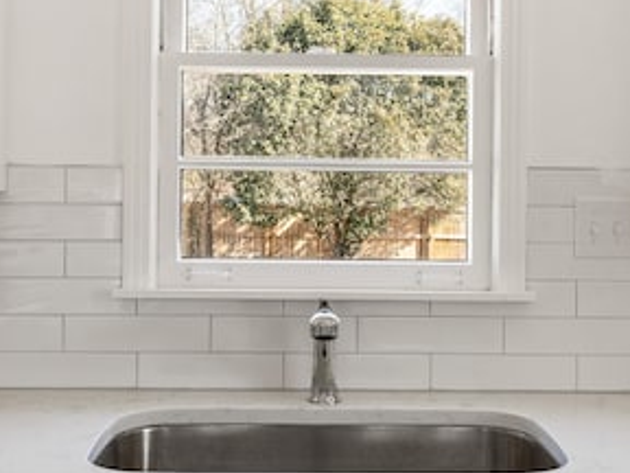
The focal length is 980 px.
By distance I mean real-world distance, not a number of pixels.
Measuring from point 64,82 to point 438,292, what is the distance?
0.93 m

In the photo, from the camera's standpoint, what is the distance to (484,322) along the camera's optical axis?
2.14 meters

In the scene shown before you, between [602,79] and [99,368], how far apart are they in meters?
1.26

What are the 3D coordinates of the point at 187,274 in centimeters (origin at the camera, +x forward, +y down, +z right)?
(221, 8, -29)

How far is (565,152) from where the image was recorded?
6.98ft

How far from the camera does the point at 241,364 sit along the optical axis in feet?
7.05

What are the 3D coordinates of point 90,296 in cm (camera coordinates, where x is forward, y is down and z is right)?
(215, 13, -48)

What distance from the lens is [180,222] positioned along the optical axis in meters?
2.22

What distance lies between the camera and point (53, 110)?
213 centimetres

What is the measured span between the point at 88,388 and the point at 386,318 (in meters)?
0.66

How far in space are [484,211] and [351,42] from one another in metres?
0.48

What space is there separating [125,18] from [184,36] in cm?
16

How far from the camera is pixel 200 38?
222 cm

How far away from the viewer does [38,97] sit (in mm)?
2128

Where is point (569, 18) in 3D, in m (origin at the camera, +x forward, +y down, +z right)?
(2.11, -0.47, 0.55)

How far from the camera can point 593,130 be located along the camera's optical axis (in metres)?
2.12

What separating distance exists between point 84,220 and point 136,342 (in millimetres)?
289

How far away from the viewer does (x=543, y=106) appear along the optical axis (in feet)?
6.97
